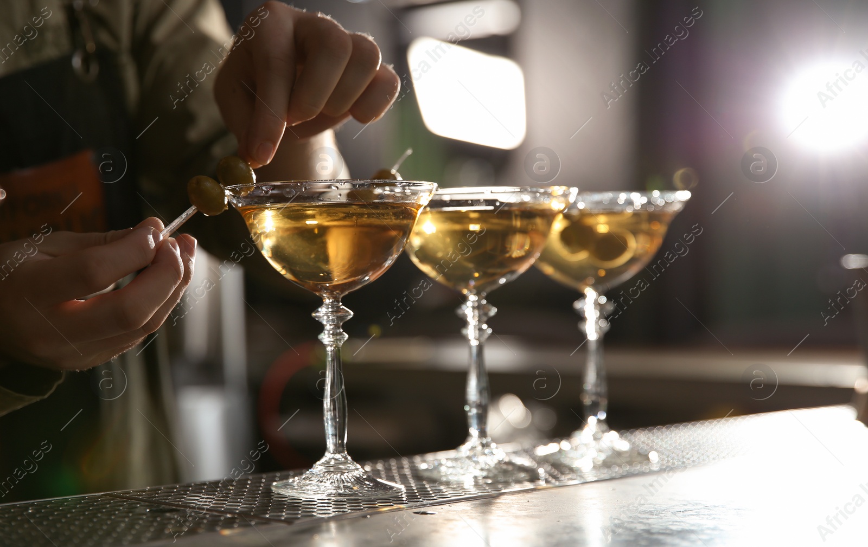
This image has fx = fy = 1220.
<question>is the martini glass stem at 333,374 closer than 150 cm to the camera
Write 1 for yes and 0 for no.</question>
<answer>1</answer>
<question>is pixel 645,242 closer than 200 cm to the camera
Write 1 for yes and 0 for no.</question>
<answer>1</answer>
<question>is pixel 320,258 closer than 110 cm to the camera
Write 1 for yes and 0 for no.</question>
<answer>1</answer>
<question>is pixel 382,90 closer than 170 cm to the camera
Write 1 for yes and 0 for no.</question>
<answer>1</answer>
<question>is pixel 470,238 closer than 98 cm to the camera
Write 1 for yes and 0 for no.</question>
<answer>1</answer>
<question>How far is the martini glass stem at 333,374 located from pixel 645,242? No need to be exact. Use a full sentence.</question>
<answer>The straight-line distance between the martini glass stem at 333,374 and pixel 645,242 is 0.26 m.</answer>
